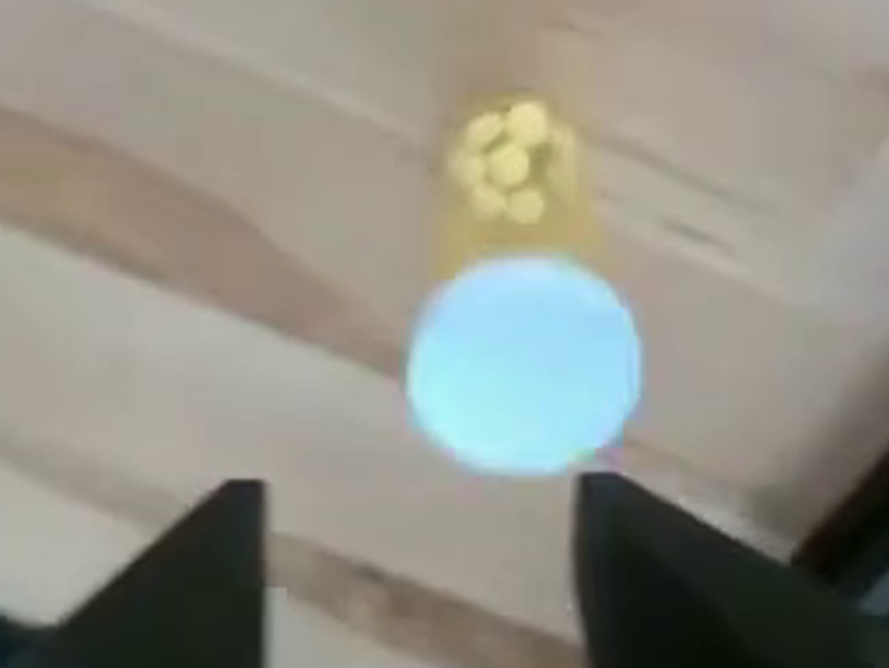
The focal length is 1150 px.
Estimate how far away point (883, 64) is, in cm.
16.5
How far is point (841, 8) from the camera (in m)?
0.162
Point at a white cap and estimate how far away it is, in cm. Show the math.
Location: (526, 334)
Opposite edges: (411, 365), (638, 365)
Span in pixels = 638 - 411 = 227 px
Real span ≈ 2.7 cm
Depth = focal length * real span / span in pixels = 1150 * 2.7 / 227 = 13.7 cm
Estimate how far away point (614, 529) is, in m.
0.094
